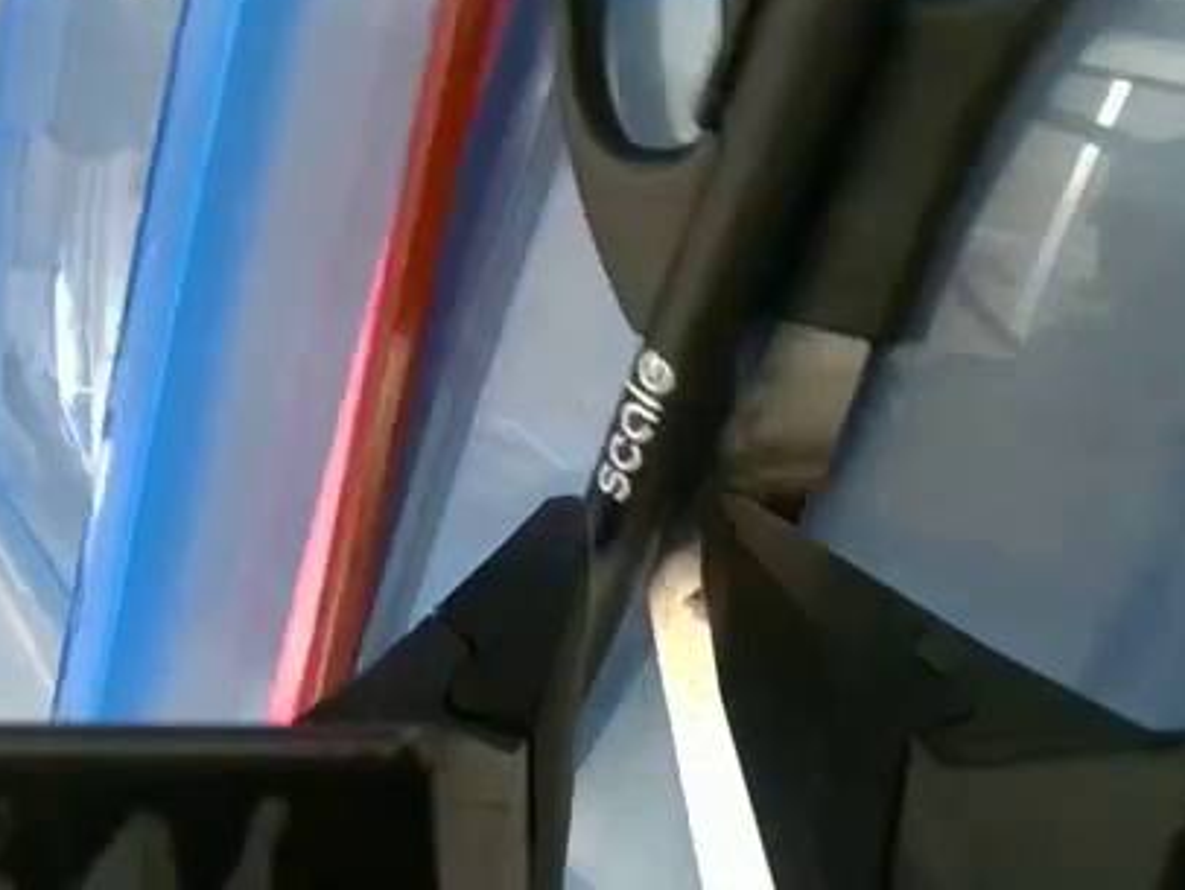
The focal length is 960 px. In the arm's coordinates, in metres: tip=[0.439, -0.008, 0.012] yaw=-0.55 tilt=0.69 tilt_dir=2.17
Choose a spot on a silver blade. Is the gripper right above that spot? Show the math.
Silver blade: at (701, 733)
Spot straight below the gripper: (646, 532)
Error right in the picture ≈ 0.004 m
Error up in the picture ≈ -0.026 m
Picture right, in the arm's axes = (cos(yaw), sin(yaw)) = (cos(-0.55), sin(-0.55)) = (0.853, -0.523)
Picture up, in the arm's axes = (-sin(yaw), cos(yaw)) = (0.523, 0.853)
Move = error right * picture right + error up * picture up = 0.004 * (0.853, -0.523) + (-0.026) * (0.523, 0.853) = (-0.010, -0.024) m
New position = tip + move = (0.439, -0.008) + (-0.010, -0.024) = (0.429, -0.032) m
Distance to move = sqrt((-0.010)^2 + (-0.024)^2) = 0.026 m
Lined up (within 0.02 m)? 0.026 >= 0.02, so no
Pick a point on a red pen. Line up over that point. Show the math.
Red pen: at (407, 339)
Spot straight below the gripper: (646, 532)
Error right in the picture ≈ -0.043 m
Error up in the picture ≈ 0.021 m
Picture right, in the arm's axes = (cos(yaw), sin(yaw)) = (cos(-0.55), sin(-0.55)) = (0.853, -0.523)
Picture up, in the arm's axes = (-sin(yaw), cos(yaw)) = (0.523, 0.853)
Move = error right * picture right + error up * picture up = -0.043 * (0.853, -0.523) + 0.021 * (0.523, 0.853) = (-0.026, 0.040) m
New position = tip + move = (0.439, -0.008) + (-0.026, 0.040) = (0.413, 0.032) m
Distance to move = sqrt((-0.026)^2 + 0.040^2) = 0.048 m
Lined up before the move (within 0.02 m)? 0.048 >= 0.02, so no
